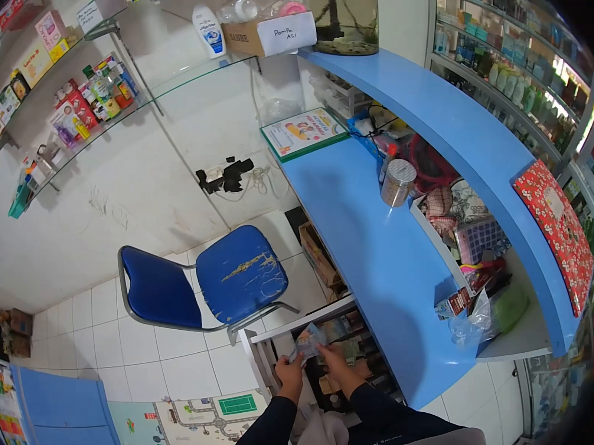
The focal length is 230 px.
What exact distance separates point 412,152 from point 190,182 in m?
1.06

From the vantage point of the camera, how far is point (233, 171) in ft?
3.90

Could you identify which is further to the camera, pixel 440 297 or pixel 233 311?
pixel 233 311

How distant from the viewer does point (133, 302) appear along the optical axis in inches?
22.52

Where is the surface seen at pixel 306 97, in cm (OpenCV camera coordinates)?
(5.5, -58.0, 94.8)

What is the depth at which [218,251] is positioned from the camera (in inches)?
39.95

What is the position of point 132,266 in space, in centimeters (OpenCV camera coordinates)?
(-58.6, 15.9, 65.6)

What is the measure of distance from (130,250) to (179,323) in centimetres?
33.8

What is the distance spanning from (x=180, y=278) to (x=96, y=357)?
161.8 centimetres

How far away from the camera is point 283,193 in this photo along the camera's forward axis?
4.436ft

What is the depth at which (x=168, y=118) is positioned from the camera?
0.82 m

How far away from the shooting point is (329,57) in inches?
24.31

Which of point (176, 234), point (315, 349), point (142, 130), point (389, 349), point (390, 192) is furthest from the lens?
point (176, 234)

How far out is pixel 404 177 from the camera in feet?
1.95

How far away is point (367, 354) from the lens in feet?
1.96

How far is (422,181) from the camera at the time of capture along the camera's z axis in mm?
670

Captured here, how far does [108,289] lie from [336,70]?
2.23 m

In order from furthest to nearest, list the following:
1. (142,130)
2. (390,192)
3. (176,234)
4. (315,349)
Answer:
(176,234) → (142,130) → (390,192) → (315,349)

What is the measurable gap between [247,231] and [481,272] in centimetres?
97.2

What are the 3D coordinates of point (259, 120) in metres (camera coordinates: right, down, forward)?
(-0.172, -0.481, 0.993)

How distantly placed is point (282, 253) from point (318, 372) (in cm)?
92.6

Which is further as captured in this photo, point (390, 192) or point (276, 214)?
point (276, 214)

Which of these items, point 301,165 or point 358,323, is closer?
point 358,323
